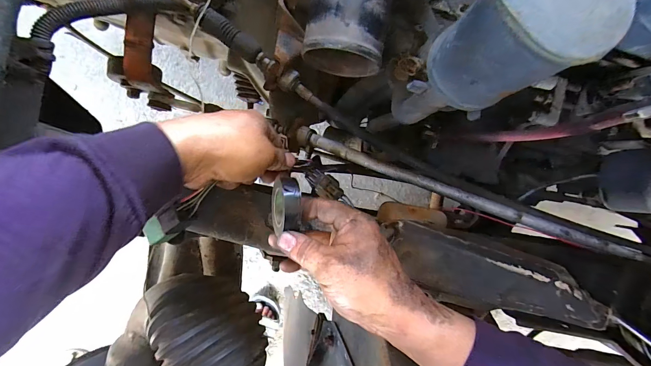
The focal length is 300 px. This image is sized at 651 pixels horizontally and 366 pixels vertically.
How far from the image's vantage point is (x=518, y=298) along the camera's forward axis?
0.301m

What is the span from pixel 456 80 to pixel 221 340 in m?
0.370

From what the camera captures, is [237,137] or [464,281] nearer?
[237,137]

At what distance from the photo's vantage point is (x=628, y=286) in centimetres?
33.2

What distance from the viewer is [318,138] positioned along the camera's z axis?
0.435 metres

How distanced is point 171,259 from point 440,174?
51.5cm

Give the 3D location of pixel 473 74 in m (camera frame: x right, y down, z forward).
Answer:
(0.088, -0.064, 0.182)

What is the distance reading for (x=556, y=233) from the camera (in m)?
0.412

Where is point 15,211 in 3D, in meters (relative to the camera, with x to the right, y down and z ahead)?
(-0.158, 0.014, 0.155)

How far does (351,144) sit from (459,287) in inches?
14.45

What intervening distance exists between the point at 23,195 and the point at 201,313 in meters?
0.262

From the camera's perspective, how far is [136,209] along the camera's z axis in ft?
0.671

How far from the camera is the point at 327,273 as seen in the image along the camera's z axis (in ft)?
0.804

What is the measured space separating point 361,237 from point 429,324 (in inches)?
3.22

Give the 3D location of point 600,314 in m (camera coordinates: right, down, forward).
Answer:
(0.261, 0.124, 0.289)

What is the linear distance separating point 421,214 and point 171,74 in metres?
0.899

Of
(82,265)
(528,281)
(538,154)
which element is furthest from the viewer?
(538,154)

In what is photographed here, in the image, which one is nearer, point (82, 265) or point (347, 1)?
point (82, 265)

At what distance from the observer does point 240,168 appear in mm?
264

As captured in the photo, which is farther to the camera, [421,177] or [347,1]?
[421,177]

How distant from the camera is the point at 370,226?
0.264m

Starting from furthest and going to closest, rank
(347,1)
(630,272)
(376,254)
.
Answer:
1. (630,272)
2. (376,254)
3. (347,1)

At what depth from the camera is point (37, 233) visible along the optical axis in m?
0.161
